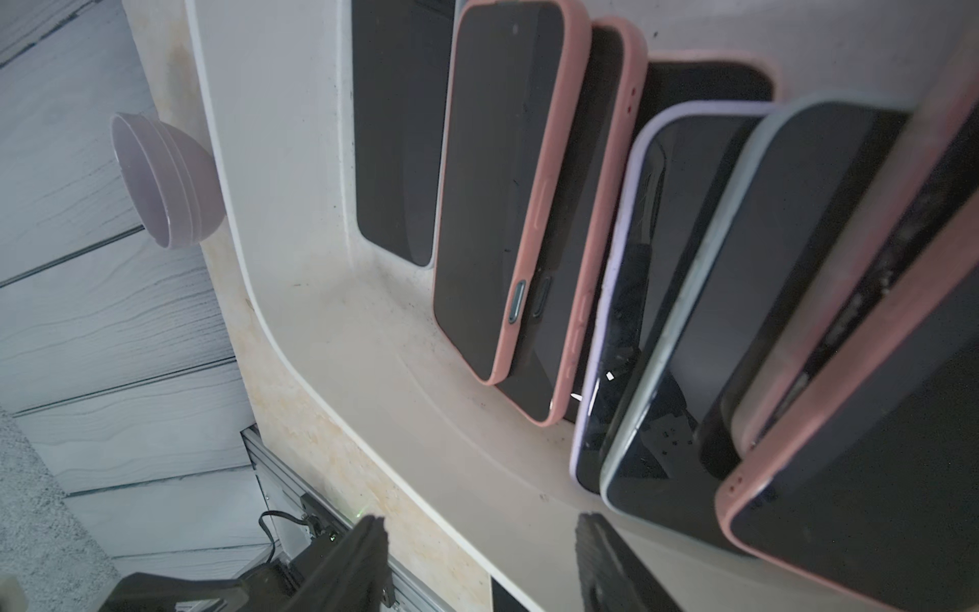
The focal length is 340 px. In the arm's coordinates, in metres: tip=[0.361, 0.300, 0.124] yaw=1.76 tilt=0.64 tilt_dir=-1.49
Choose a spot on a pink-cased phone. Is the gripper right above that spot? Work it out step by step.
Pink-cased phone: at (861, 247)
Spot straight below the gripper: (591, 384)
Gap right in the picture ≈ 0.065 m
Gap up in the picture ≈ 0.066 m
Picture right, in the arm's axes = (cos(yaw), sin(yaw)) = (cos(1.76), sin(1.76)) = (-0.188, 0.982)
Picture up, in the arm's axes = (-sin(yaw), cos(yaw)) = (-0.982, -0.188)
Move = gap right · picture right + gap up · picture up = 0.065 · (-0.188, 0.982) + 0.066 · (-0.982, -0.188) = (-0.077, 0.051) m
Goal = tip + move = (0.361, 0.300) + (-0.077, 0.051) = (0.284, 0.351) m
Distance to move = √((-0.077)² + 0.051²) = 0.092 m
Lined up (within 0.02 m)? 0.092 ≥ 0.02, so no
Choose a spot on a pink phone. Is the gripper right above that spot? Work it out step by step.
Pink phone: at (848, 500)
Spot straight below the gripper: (591, 384)
Gap right in the picture ≈ 0.084 m
Gap up in the picture ≈ -0.004 m
Picture right, in the arm's axes = (cos(yaw), sin(yaw)) = (cos(1.76), sin(1.76)) = (-0.188, 0.982)
Picture up, in the arm's axes = (-sin(yaw), cos(yaw)) = (-0.982, -0.188)
Move = gap right · picture right + gap up · picture up = 0.084 · (-0.188, 0.982) + (-0.004) · (-0.982, -0.188) = (-0.012, 0.083) m
Goal = tip + move = (0.361, 0.300) + (-0.012, 0.083) = (0.349, 0.383) m
Distance to move = √((-0.012)² + 0.083²) = 0.084 m
Lined up (within 0.02 m)? 0.084 ≥ 0.02, so no
